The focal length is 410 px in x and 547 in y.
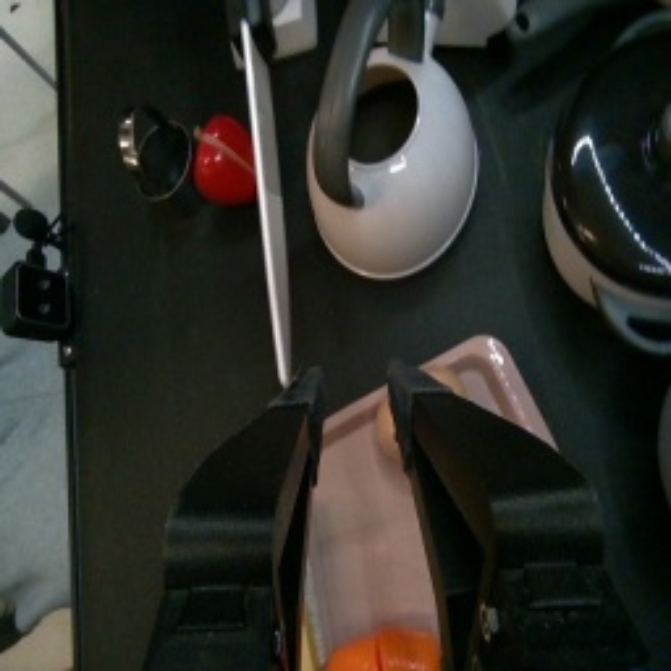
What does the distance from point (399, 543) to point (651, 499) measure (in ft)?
0.462

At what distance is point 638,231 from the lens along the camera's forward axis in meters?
0.191

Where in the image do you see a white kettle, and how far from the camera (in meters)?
(399, 163), 0.232 meters

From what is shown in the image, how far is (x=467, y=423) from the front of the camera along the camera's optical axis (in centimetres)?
9.7

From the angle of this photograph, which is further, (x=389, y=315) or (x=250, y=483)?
(x=389, y=315)

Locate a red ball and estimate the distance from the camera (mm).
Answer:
(226, 166), 308 mm

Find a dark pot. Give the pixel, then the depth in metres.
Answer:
(617,155), 0.200 metres

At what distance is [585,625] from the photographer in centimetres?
6.4

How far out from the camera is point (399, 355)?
280 mm

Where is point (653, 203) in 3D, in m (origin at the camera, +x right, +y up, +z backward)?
(0.148, 0.046, -0.191)

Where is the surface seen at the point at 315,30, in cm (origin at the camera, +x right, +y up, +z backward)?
(-1.9, 19.4, -34.9)

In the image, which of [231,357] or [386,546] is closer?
[386,546]

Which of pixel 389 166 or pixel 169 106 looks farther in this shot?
pixel 169 106

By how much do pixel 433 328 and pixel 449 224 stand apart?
0.173 feet

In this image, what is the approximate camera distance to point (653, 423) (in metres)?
0.231

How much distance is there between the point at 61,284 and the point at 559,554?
417 mm

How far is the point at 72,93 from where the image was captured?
43.6cm

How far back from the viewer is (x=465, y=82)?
0.309m

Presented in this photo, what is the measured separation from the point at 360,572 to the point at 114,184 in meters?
0.341

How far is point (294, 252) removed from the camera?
319mm
